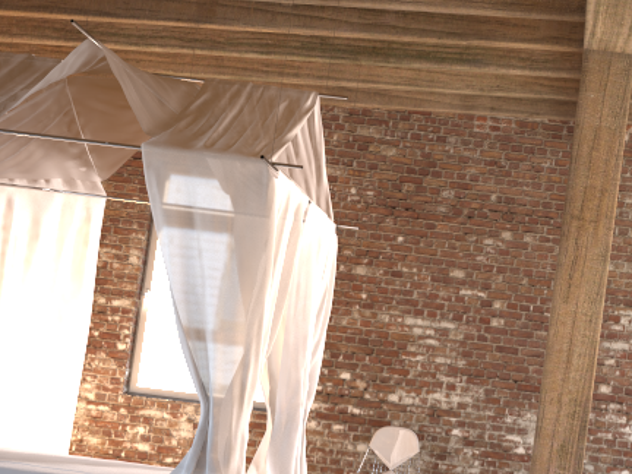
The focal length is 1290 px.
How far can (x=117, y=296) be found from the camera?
10211mm

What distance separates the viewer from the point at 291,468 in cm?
771

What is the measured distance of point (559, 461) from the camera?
6857 millimetres

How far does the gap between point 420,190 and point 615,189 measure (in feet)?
9.85

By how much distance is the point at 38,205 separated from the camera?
8.59m

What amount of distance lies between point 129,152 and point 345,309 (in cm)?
231

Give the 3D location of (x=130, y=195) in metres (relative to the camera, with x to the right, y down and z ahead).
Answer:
(-1.38, -0.30, 10.32)

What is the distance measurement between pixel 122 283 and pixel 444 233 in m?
2.47

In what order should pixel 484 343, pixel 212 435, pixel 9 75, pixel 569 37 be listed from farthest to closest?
pixel 484 343
pixel 569 37
pixel 9 75
pixel 212 435

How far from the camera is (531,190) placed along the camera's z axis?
9.77 m

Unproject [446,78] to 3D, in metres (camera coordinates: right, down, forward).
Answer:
(0.93, -1.13, 9.35)

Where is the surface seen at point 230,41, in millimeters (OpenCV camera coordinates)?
(-551, -1286, 9049)

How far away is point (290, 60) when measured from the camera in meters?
9.57

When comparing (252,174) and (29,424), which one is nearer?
(252,174)

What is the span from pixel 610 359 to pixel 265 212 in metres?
3.99

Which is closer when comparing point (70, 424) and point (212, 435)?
point (212, 435)

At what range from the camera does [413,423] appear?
9.65 meters

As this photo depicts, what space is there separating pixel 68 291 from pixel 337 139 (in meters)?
2.59

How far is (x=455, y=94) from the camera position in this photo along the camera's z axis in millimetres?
9925

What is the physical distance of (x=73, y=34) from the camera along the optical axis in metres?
9.26

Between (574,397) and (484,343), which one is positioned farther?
(484,343)

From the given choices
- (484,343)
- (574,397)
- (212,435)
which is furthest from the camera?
(484,343)

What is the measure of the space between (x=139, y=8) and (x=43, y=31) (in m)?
1.03
